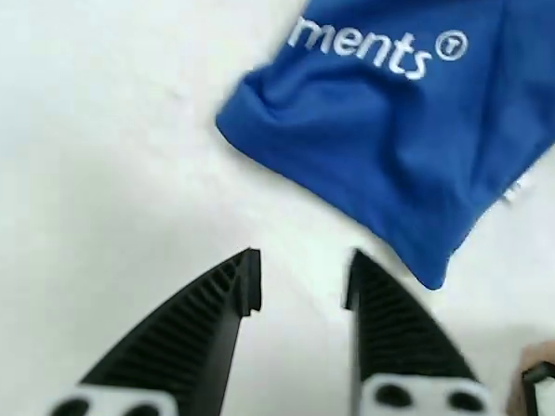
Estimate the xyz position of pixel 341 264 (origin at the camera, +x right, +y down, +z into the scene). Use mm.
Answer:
(36, 32, 238)

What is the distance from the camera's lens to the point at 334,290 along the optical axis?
0.243m

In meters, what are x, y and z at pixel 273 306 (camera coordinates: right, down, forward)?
(-0.002, 0.061, 0.258)

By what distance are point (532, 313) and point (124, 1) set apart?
274 mm

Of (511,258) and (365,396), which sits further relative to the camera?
(511,258)

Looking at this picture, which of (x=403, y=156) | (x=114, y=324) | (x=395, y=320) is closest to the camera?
(x=395, y=320)

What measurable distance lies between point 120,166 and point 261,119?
104 mm

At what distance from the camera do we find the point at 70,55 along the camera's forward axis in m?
0.251

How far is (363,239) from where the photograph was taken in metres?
0.231

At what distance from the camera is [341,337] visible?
0.249 metres

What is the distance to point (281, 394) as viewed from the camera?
27.2 cm

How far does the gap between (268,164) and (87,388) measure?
0.552 ft

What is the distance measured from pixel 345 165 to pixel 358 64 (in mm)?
51

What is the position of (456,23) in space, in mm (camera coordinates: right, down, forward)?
(82, -85, 191)

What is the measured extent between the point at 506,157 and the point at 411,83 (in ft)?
0.190

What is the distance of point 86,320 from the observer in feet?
1.003

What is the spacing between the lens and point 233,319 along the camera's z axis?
4.46 inches

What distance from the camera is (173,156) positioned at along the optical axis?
251 mm

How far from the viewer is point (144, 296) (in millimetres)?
285

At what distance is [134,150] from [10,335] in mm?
198

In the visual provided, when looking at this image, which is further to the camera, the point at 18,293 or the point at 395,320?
the point at 18,293

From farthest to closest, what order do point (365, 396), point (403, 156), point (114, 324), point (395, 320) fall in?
point (114, 324) → point (403, 156) → point (395, 320) → point (365, 396)

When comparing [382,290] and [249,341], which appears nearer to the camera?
[382,290]
